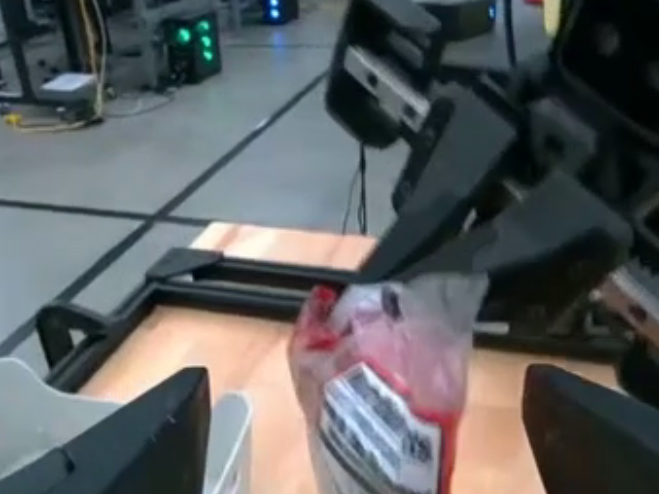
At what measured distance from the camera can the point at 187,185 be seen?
292.7 centimetres

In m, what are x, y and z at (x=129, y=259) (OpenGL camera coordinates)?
(-0.757, -0.049, -2.351)

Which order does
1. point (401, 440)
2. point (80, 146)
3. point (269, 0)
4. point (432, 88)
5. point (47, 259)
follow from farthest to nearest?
point (269, 0) → point (80, 146) → point (47, 259) → point (432, 88) → point (401, 440)

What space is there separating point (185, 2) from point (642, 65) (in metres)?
4.661

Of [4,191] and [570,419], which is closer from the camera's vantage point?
[570,419]

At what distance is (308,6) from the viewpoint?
19.392 ft

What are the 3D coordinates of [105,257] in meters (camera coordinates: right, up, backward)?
(-0.854, -0.042, -2.371)

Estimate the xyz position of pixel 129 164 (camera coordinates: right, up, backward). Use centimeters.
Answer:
(-102.0, 41.8, -318.5)

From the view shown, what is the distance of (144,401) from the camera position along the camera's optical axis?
88 millimetres

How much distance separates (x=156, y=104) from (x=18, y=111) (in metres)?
0.900

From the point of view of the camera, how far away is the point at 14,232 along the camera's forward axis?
102.12 inches

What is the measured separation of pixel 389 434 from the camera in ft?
0.351

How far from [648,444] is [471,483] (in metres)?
0.362

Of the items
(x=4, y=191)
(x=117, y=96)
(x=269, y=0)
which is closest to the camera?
(x=4, y=191)

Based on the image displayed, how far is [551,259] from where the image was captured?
0.177 meters

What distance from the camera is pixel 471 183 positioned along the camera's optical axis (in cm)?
18.8

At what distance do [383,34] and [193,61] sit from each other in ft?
14.482

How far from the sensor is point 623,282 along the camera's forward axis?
0.626 ft

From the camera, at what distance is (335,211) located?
104.02 inches

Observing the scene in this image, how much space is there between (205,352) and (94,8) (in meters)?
4.035

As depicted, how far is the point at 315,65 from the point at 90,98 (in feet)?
5.473

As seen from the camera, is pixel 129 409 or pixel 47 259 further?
pixel 47 259

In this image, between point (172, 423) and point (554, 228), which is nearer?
point (172, 423)
